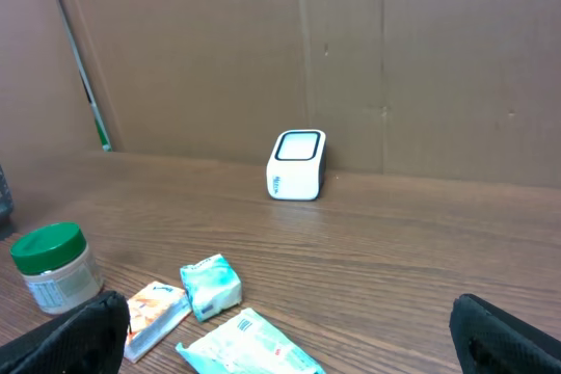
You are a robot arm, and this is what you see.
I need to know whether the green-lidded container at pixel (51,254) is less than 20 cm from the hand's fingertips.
no
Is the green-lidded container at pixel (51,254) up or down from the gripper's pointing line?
down
